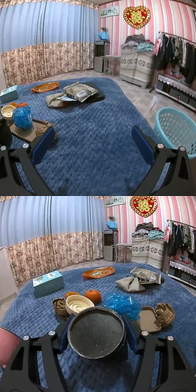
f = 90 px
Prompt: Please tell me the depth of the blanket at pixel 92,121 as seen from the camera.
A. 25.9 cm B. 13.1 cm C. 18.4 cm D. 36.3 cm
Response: A. 25.9 cm

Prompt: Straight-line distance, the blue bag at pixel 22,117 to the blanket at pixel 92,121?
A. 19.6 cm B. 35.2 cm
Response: A. 19.6 cm

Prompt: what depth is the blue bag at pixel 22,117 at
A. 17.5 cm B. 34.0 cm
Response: A. 17.5 cm

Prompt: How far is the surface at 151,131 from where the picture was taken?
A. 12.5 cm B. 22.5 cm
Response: B. 22.5 cm

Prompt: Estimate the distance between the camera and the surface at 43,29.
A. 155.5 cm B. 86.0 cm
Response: A. 155.5 cm

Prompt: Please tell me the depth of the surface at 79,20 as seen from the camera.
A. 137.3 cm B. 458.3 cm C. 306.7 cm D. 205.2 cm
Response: D. 205.2 cm

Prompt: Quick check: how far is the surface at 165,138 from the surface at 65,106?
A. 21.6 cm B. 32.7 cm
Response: B. 32.7 cm

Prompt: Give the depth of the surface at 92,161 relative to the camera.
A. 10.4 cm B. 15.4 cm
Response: B. 15.4 cm

